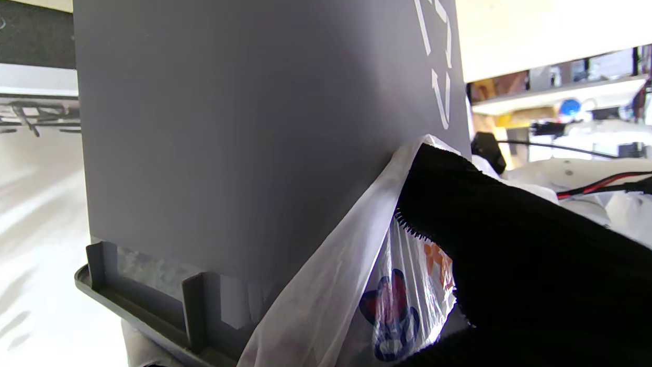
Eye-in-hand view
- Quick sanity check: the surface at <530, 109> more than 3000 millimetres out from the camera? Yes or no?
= No
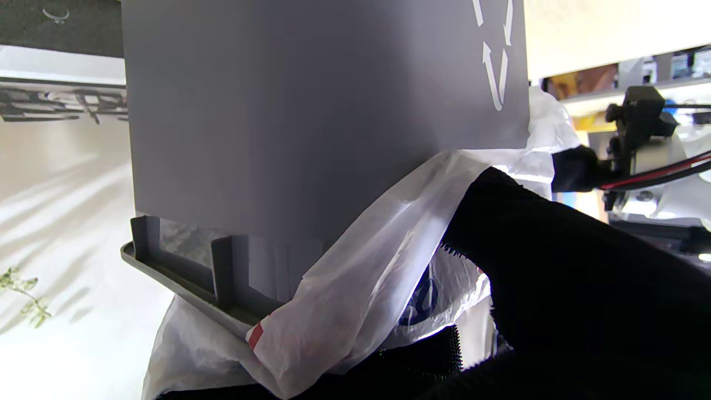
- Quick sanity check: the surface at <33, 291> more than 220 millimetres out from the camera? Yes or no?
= Yes
